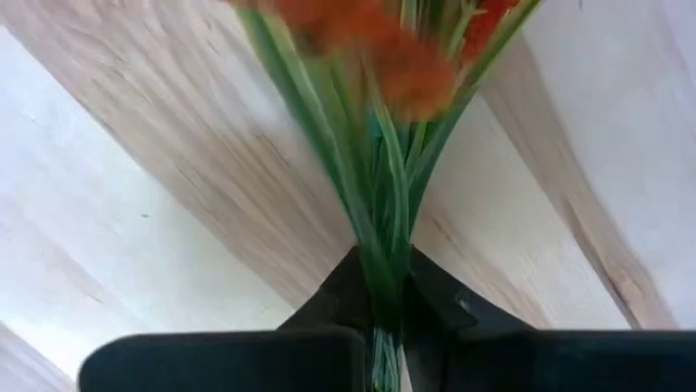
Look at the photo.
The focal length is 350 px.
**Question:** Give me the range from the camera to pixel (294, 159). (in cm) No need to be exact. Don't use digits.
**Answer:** ten centimetres

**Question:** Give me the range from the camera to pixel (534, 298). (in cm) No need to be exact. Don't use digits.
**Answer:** eleven centimetres

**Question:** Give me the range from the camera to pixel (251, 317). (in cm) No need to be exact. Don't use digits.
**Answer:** twelve centimetres

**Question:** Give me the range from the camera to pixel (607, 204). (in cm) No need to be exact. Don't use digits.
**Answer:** ten centimetres

